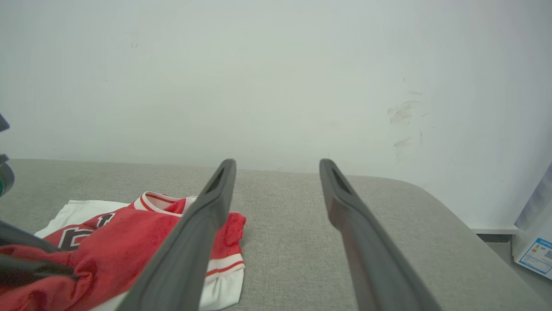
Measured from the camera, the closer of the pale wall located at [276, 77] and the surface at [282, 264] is the surface at [282, 264].
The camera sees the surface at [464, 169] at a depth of 64 cm.
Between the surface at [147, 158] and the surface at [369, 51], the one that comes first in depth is the surface at [369, 51].
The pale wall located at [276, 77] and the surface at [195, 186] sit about 35 cm from each other.
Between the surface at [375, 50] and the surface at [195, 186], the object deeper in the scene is the surface at [375, 50].
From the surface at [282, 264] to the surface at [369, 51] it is 54 cm.
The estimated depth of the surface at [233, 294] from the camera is 21 cm.
